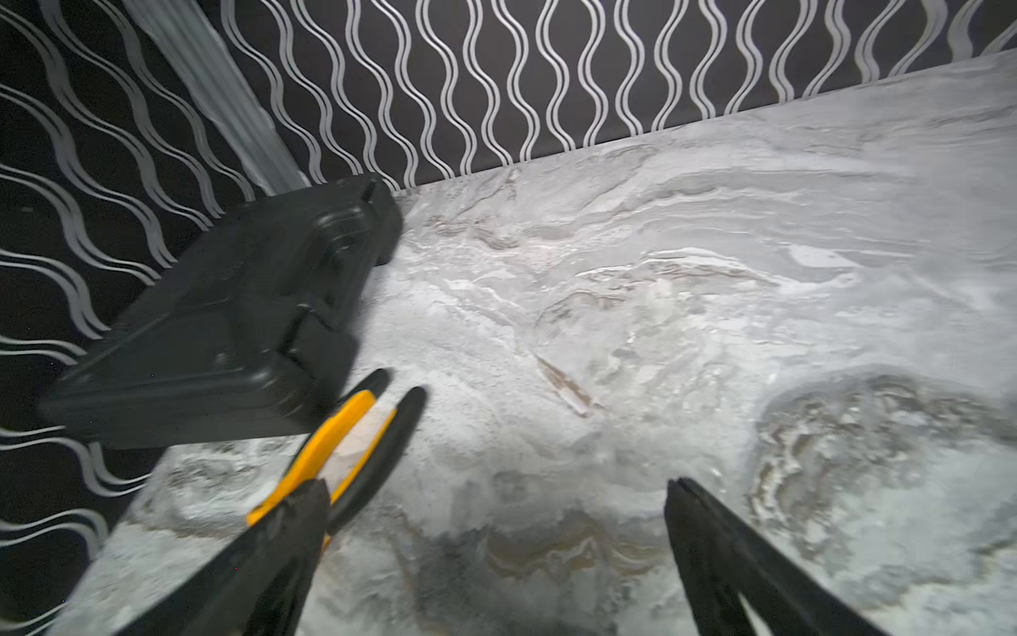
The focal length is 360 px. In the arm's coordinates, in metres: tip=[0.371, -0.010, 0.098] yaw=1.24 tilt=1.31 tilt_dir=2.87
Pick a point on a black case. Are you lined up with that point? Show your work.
Black case: pixel (224, 359)
Going straight down, the gripper lands at: (546, 585)
Offset right in the picture ≈ -0.169 m
Offset up in the picture ≈ 0.094 m
Picture right, in the arm's axes = (cos(yaw), sin(yaw)) = (cos(1.24), sin(1.24)) = (0.325, 0.946)
Picture up, in the arm's axes = (-sin(yaw), cos(yaw)) = (-0.946, 0.325)
Move = offset right × picture right + offset up × picture up = -0.169 × (0.325, 0.946) + 0.094 × (-0.946, 0.325) = (-0.144, -0.129) m
Goal = tip + move = (0.371, -0.010) + (-0.144, -0.129) = (0.227, -0.139) m
Distance to move = √((-0.144)² + (-0.129)²) = 0.193 m
Lined up (within 0.02 m)? 0.193 ≥ 0.02, so no
